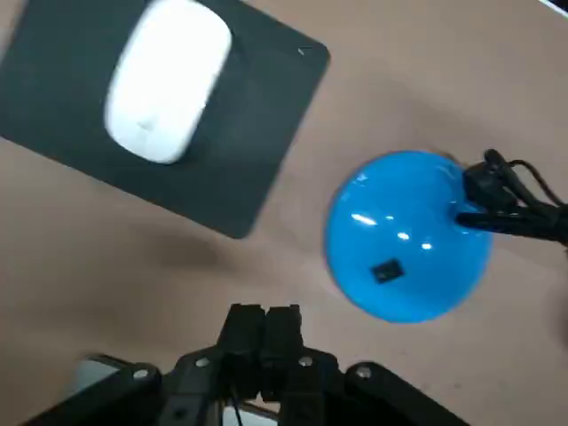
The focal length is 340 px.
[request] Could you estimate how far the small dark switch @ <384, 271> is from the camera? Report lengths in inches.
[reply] 10 in
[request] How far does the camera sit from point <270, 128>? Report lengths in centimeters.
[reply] 26 cm
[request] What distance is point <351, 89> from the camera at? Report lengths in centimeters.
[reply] 26 cm
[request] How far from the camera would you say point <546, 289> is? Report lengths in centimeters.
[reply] 30 cm
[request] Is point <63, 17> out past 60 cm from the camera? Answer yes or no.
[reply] No
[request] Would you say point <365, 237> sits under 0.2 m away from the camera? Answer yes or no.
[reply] No
